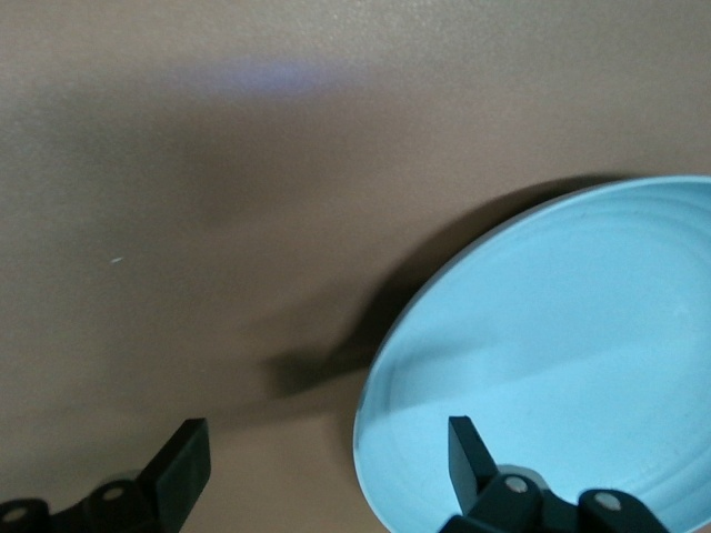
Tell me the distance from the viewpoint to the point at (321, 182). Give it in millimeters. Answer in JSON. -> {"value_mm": 141}
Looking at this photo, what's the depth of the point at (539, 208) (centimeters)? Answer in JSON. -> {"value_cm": 13.7}
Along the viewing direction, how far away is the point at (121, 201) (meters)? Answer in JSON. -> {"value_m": 0.137}
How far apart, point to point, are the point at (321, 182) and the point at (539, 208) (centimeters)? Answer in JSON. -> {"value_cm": 7.0}
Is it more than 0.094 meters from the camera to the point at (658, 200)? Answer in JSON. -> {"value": true}
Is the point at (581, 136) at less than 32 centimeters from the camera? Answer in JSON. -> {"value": true}
